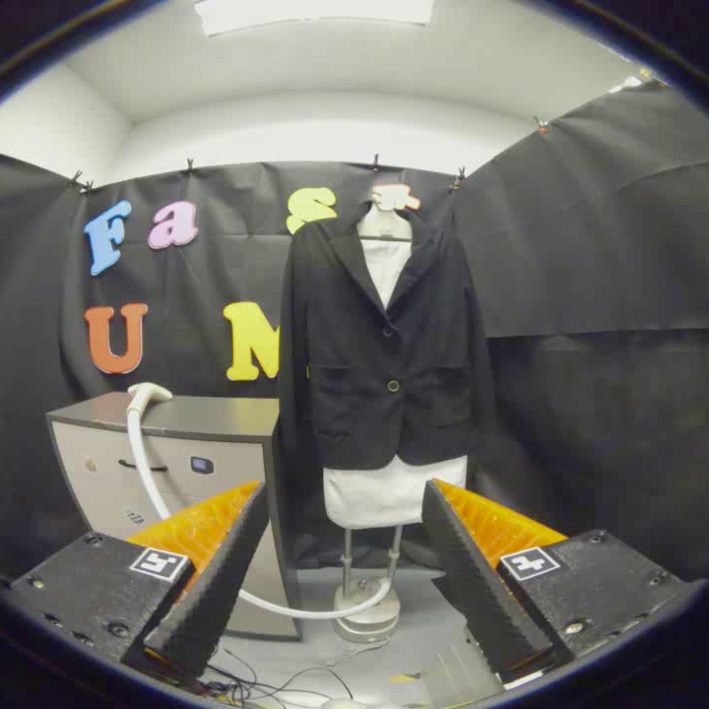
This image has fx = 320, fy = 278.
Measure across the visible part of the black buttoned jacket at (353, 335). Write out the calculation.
Real span ≈ 45.3 cm
Opposite edges: (279, 339), (483, 329)
Span in the image = √((483 − 279)² + (339 − 329)²) = 204 px
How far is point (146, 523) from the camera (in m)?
0.489
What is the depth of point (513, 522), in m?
0.097
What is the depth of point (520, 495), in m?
0.860
